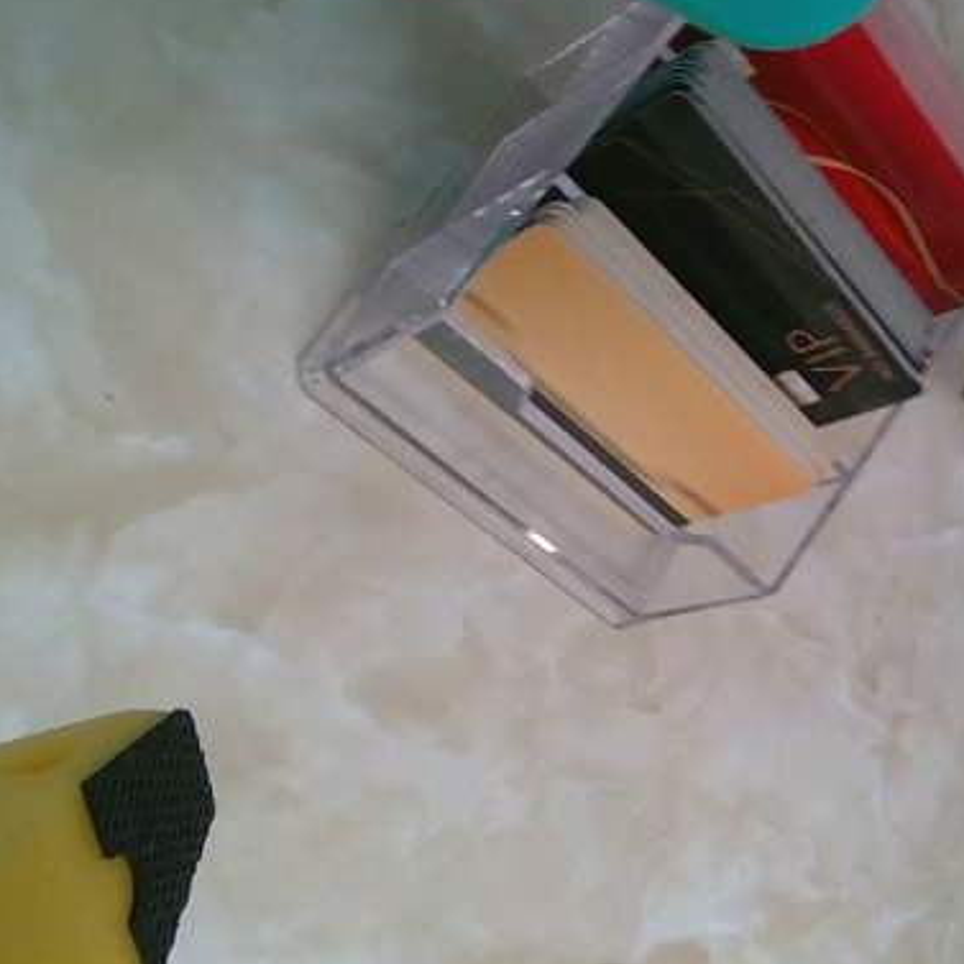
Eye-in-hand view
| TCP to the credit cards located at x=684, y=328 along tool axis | 11.3 cm |
